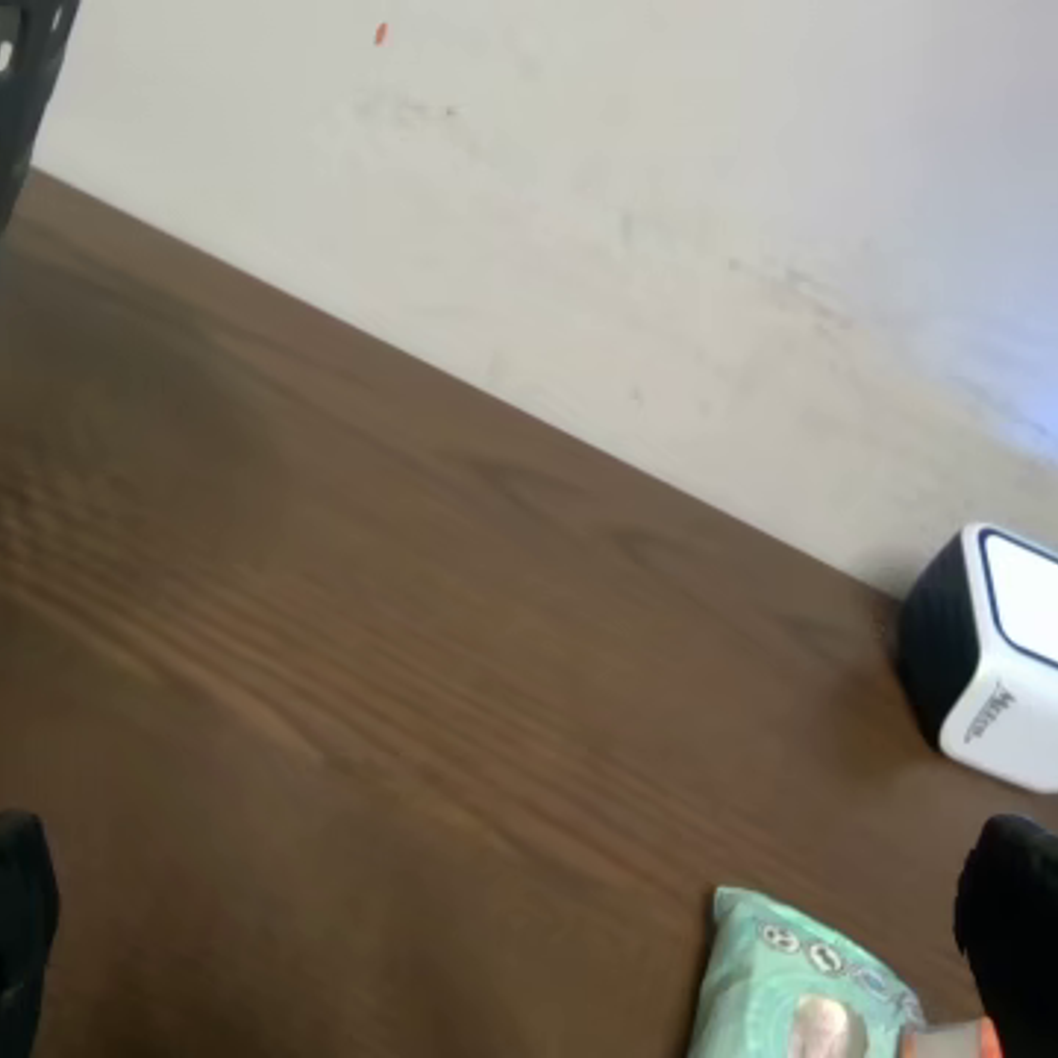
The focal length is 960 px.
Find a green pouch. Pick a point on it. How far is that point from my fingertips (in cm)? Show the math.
Where the fingertips would meet: pixel (491, 868), depth: about 9.5 cm
Green pouch: pixel (803, 1000), depth: about 28.4 cm
Forward = object depth - fingertip depth = 28.4 - 9.5 = 18.9 cm
Right of the fingertips: about 9.2 cm
Down from the fingertips: about 10.7 cm
Straight-line distance = sqrt(forward^2 + right^2 + down^2) = sqrt(18.9^2 + 9.2^2 + 10.7^2) = 23.6 cm
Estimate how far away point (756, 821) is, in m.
0.389
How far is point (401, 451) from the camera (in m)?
0.505
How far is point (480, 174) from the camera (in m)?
0.557
